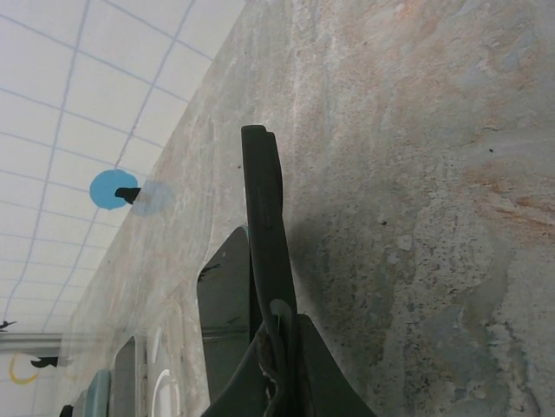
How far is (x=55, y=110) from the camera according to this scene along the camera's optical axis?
37.5 centimetres

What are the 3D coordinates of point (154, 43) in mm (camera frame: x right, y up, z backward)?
(-128, 167, -341)

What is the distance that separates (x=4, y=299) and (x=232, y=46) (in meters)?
0.684

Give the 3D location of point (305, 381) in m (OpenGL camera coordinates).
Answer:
(0.005, -0.033, -0.065)

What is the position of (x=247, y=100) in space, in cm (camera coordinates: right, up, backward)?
(-2.5, 8.2, -25.8)

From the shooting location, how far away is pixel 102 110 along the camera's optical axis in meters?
0.387

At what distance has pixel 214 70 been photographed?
333mm

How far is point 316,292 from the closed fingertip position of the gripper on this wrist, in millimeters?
63

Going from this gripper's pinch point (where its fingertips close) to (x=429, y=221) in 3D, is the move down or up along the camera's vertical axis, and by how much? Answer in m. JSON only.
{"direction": "up", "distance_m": 0.030}

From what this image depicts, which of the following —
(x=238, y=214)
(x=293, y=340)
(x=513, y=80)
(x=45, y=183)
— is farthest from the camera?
(x=45, y=183)

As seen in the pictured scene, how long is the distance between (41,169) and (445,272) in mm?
491

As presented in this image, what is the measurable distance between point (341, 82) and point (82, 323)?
2.113 ft

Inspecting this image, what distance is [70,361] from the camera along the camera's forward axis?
0.621 metres

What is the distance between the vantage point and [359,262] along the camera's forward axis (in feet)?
0.459

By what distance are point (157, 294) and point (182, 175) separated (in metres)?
0.117

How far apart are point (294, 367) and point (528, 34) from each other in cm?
12.1

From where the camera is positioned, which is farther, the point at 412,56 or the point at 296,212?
the point at 296,212

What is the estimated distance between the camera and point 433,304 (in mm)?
112

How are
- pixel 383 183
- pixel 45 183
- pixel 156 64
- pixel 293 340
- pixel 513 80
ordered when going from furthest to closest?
pixel 45 183
pixel 156 64
pixel 383 183
pixel 513 80
pixel 293 340

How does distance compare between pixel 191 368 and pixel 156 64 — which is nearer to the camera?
pixel 191 368

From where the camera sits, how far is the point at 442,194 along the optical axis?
0.117 meters

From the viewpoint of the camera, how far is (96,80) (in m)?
0.359

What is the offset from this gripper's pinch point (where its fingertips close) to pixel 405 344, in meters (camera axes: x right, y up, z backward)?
(0.041, -0.012, -0.021)

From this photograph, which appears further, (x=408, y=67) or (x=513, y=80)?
(x=408, y=67)

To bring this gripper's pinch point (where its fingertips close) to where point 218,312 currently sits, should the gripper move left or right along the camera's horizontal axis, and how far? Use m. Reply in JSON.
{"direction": "left", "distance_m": 0.039}

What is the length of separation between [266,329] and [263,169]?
0.050 metres

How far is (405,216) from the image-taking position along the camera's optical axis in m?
0.127
